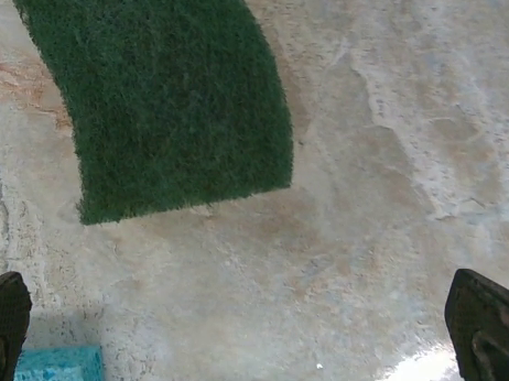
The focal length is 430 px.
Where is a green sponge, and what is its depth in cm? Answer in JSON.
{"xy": [154, 51], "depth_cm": 12.6}
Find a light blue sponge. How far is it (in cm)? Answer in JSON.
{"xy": [62, 373], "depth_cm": 13.9}
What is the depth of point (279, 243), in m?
0.146
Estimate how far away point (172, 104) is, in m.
0.126
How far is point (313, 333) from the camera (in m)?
0.144
